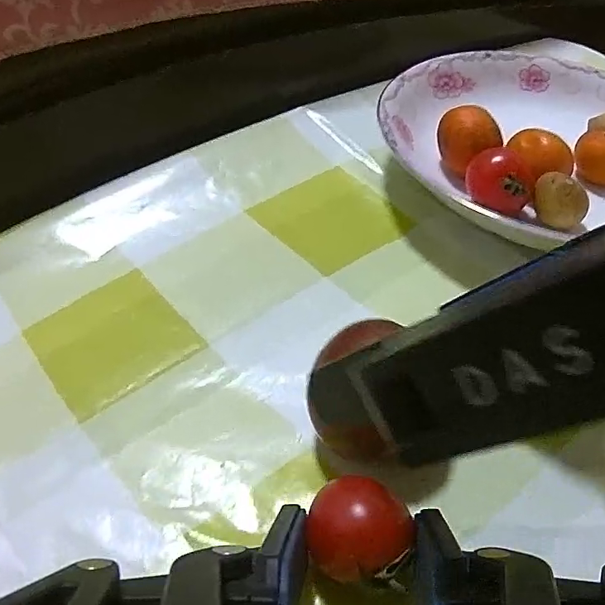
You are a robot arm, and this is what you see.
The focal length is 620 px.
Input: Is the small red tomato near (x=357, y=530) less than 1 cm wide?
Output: No
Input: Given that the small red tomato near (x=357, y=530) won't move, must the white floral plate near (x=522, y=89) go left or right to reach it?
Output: Left
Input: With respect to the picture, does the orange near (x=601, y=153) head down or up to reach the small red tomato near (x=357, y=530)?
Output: Down
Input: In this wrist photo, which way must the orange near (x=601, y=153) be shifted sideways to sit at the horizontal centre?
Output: Left
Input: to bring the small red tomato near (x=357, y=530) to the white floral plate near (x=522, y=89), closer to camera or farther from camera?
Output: Farther
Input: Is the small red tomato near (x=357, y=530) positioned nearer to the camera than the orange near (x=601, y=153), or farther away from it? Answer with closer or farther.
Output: Closer
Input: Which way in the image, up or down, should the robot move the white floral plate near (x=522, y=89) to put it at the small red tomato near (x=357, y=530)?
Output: Down
